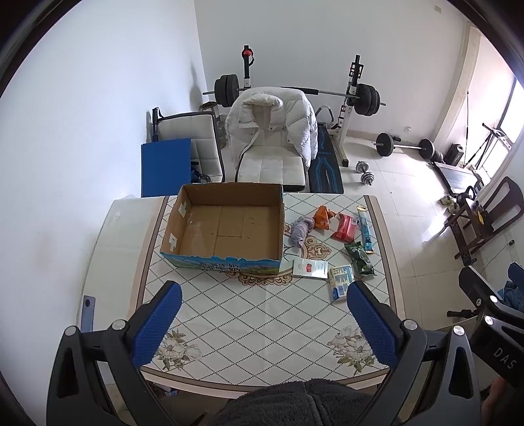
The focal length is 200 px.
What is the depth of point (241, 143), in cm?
134.1
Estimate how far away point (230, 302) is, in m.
0.53
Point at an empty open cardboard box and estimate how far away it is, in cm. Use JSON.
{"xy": [229, 226], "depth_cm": 66.4}
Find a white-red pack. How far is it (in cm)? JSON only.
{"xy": [310, 269], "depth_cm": 57.6}
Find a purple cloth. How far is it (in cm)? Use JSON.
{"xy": [300, 231], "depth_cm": 60.9}
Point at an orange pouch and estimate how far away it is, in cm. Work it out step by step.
Location: (323, 218)
Edges: (318, 228), (327, 208)
Size in pixels = √((327 − 318)² + (228 − 208)²) = 22 px
Actual size ≈ 7.4 cm
Depth = focal length × actual size ÷ size in pixels = 200 × 7.4 ÷ 22 = 67.3 cm
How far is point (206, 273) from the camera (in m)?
0.58
